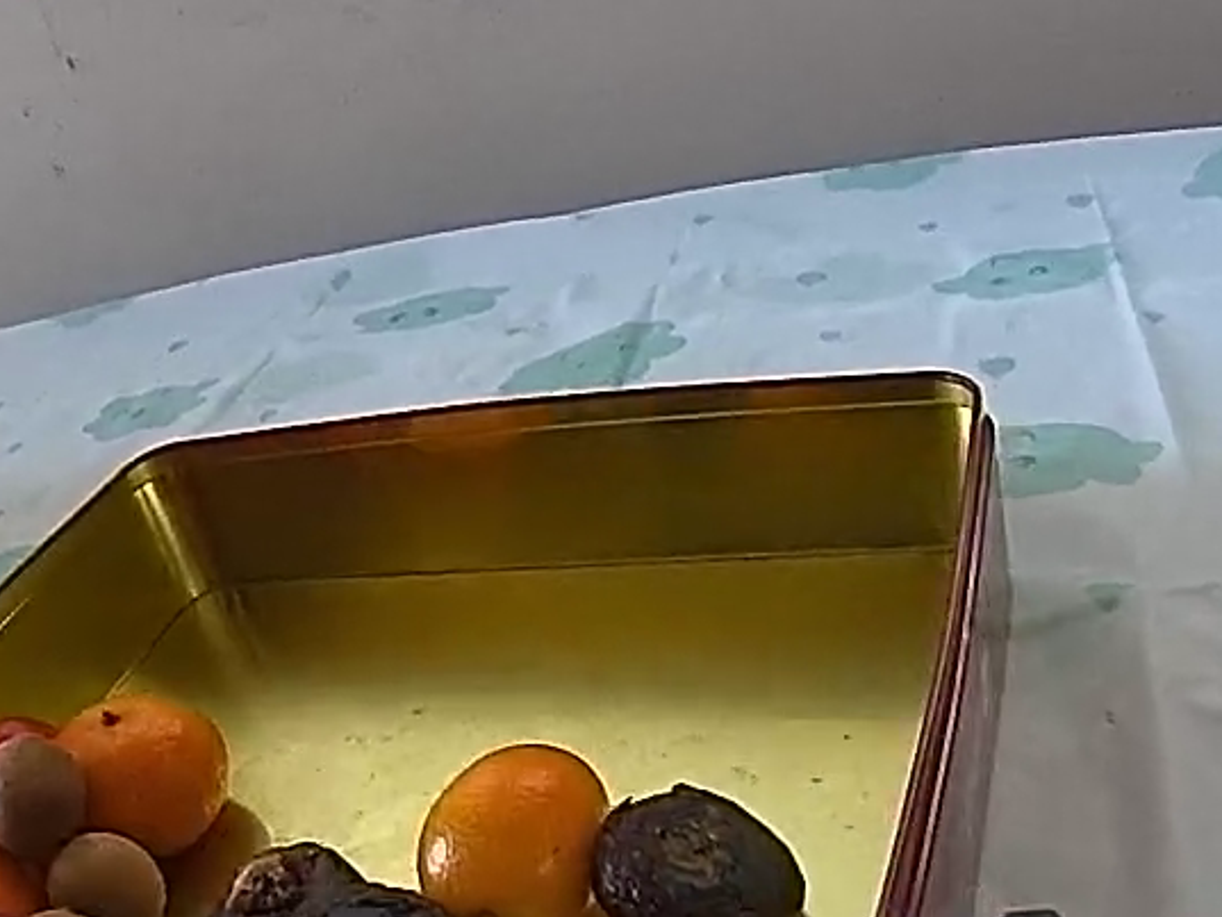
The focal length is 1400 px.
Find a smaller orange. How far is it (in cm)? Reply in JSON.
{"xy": [515, 824], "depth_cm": 24.6}
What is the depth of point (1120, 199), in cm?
51.7
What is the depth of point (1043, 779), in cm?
26.7
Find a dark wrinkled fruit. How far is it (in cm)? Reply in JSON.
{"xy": [692, 874], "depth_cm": 23.8}
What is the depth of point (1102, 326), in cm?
42.8
